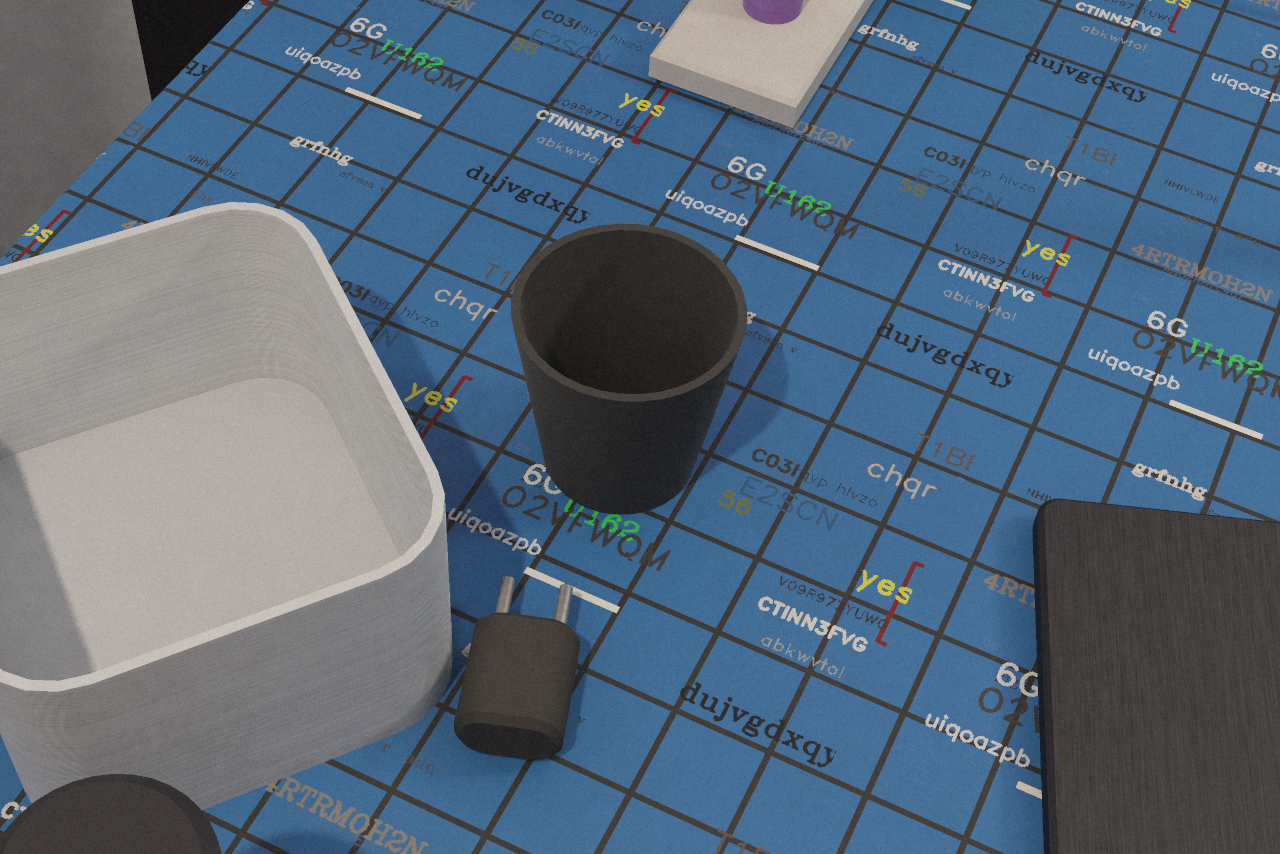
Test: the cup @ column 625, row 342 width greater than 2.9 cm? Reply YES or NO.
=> YES
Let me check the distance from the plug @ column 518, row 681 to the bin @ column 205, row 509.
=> They're about 13.4 cm apart.
